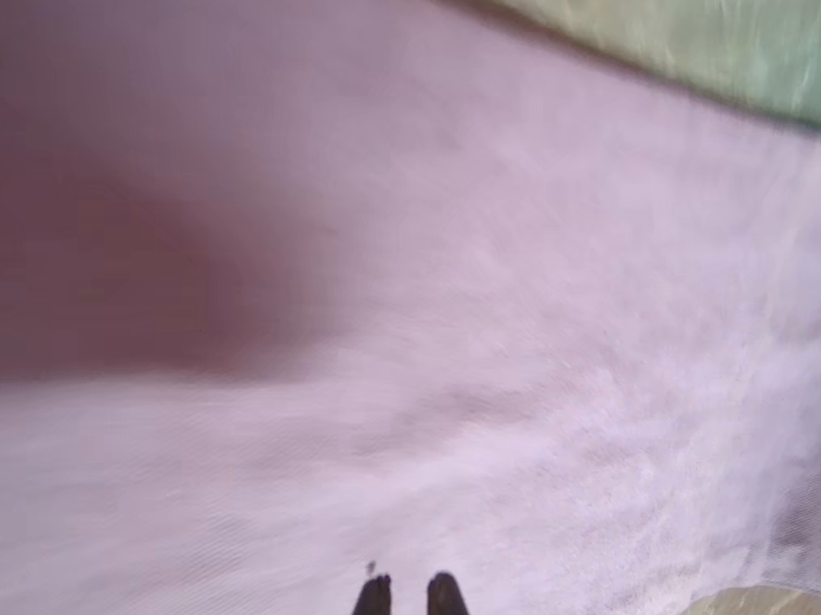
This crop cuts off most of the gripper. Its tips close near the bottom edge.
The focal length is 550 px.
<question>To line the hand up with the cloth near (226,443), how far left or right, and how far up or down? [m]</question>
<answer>Left by 0.041 m, up by 0.002 m.</answer>
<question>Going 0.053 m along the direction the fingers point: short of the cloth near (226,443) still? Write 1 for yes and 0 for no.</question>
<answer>0</answer>
